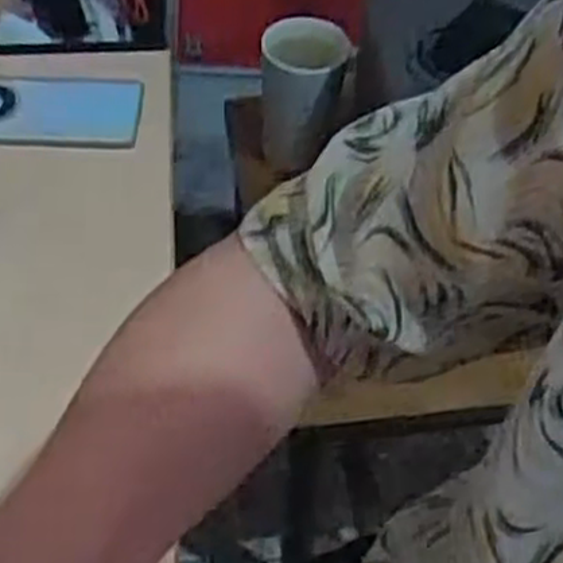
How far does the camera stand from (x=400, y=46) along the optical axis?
0.956 meters

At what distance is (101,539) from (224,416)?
0.070m

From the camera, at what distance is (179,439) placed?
371 mm

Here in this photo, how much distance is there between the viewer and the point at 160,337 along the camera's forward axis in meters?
0.381

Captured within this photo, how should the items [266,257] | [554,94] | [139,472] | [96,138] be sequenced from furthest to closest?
[96,138], [266,257], [139,472], [554,94]

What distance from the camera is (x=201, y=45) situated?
1398 millimetres

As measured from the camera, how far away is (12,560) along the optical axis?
1.009 feet

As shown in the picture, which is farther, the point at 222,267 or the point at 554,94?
the point at 222,267

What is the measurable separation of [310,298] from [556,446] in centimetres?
11.7

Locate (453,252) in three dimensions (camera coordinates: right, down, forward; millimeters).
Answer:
(61, -11, 353)

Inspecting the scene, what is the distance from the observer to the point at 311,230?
1.263 ft

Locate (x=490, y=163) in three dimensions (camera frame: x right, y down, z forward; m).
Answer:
(0.071, -0.040, 0.335)

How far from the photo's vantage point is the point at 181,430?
372mm

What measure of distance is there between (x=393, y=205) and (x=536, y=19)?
8.4 cm

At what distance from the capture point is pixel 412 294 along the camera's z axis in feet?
1.227

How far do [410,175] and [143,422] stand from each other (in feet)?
0.435

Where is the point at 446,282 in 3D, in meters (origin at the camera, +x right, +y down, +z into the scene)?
(0.060, 0.000, 0.363)

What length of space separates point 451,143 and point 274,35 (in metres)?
0.649

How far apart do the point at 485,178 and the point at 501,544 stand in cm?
12.3

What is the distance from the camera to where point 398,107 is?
403mm

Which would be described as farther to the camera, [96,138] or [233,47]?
[233,47]

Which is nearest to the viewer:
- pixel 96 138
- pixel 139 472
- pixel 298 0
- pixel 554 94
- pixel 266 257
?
pixel 554 94

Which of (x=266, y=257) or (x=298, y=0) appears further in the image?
(x=298, y=0)
